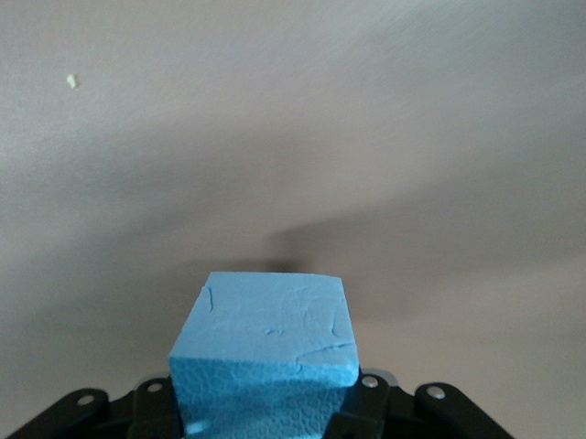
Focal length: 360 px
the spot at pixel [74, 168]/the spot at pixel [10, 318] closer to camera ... the spot at pixel [74, 168]
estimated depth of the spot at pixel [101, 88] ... 17 cm
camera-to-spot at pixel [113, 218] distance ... 19 cm
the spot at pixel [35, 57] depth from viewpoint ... 16 cm
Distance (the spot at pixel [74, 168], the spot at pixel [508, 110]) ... 22 cm
